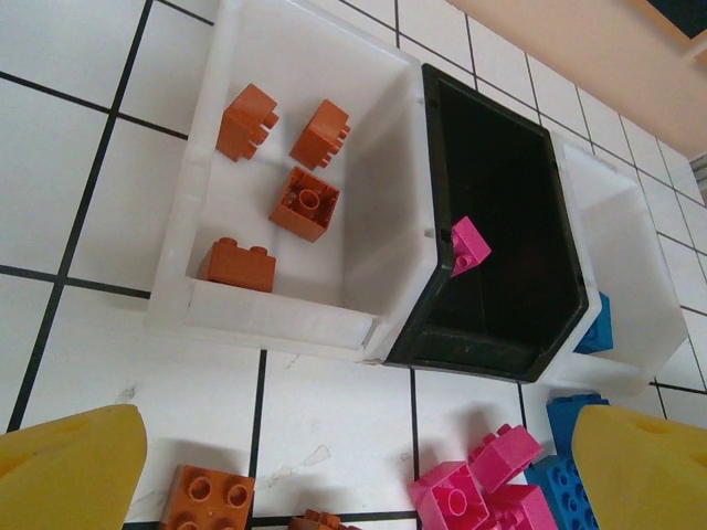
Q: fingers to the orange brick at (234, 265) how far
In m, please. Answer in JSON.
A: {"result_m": 0.132}
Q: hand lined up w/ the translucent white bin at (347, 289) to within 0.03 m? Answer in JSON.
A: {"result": false}
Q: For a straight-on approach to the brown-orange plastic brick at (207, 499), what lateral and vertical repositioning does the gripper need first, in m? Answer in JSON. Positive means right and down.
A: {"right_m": -0.061, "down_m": 0.093}
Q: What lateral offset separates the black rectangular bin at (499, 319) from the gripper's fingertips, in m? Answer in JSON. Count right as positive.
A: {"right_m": 0.105}
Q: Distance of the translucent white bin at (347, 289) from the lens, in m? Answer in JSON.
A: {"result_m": 0.268}
